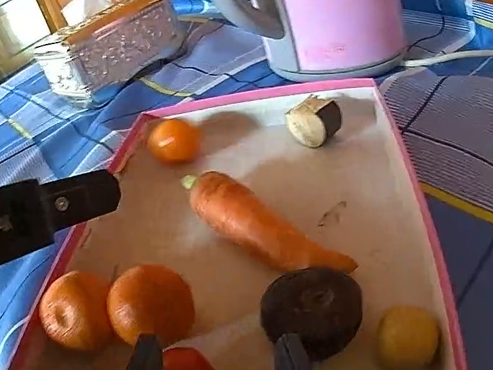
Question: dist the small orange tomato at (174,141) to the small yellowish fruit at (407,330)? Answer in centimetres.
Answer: 20.1

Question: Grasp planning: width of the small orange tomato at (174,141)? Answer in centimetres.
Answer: 3.8

